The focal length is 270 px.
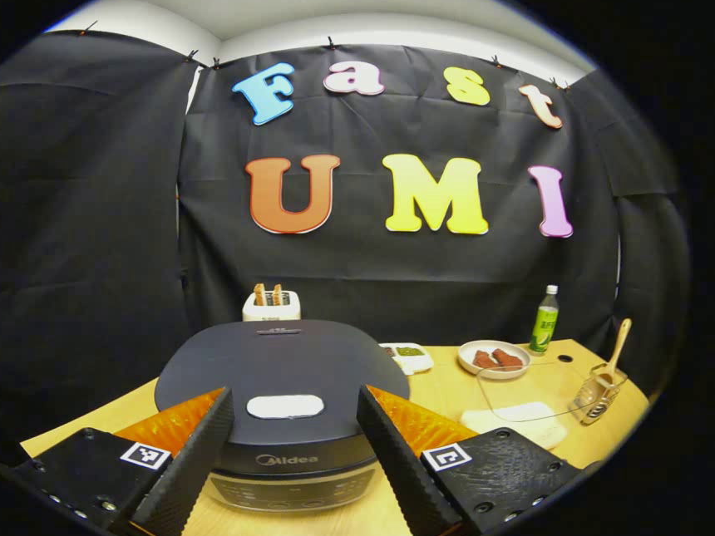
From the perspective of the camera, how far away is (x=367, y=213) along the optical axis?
0.768 m

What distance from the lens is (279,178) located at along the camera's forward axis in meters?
0.775

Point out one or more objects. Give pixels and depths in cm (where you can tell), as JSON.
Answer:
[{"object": "white oval button", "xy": [284, 405], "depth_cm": 14.4}, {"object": "wire chopstick holder", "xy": [594, 389]}, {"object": "wooden spoon", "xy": [620, 344]}, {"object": "green plastic bottle", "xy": [545, 310]}]

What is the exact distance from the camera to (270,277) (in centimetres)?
78.1

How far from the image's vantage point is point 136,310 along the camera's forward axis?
2.009 ft

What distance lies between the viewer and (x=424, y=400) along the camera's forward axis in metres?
0.415

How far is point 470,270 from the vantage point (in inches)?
29.52

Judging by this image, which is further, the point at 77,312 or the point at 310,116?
the point at 310,116

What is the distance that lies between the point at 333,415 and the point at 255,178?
32.58 inches

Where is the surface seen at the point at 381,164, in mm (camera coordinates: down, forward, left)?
(-362, 766, -86)

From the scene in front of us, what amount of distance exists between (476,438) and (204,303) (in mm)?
940

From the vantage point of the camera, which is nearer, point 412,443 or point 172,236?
point 412,443

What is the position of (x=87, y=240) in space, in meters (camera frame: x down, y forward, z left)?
(-0.104, 0.456, 0.756)

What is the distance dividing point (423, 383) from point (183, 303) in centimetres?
82.2

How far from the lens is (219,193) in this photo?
77.5cm

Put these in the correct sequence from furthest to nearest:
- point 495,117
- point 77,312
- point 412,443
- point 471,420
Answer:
point 495,117 > point 77,312 > point 471,420 > point 412,443

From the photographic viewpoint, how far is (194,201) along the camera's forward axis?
0.768m
